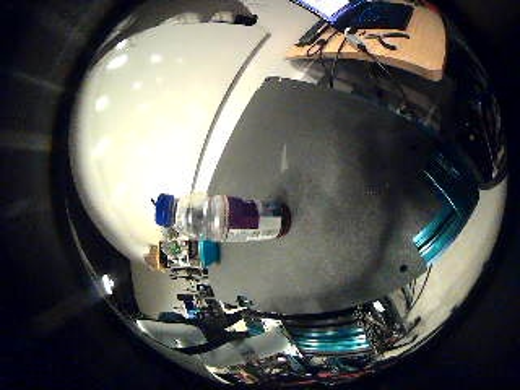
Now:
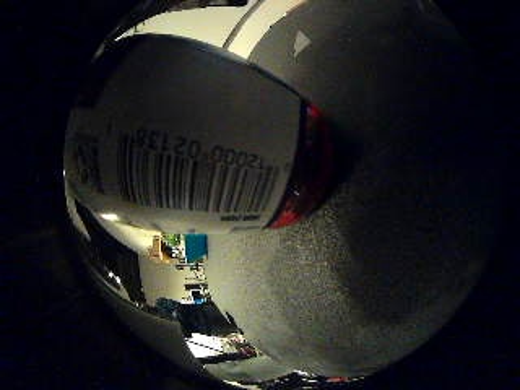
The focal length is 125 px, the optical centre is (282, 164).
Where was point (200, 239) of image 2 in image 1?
[214, 250]
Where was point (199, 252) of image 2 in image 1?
[212, 260]
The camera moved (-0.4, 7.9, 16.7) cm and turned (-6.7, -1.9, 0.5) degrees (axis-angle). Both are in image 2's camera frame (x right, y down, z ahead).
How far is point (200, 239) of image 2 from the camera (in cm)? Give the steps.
Same point in image 1: (214, 250)
Lens distortion: too large to triangulate
Depth ≈ 35.9 cm
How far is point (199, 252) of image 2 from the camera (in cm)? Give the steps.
Same point in image 1: (212, 260)
Lens distortion: too large to triangulate
Depth ≈ 33.6 cm
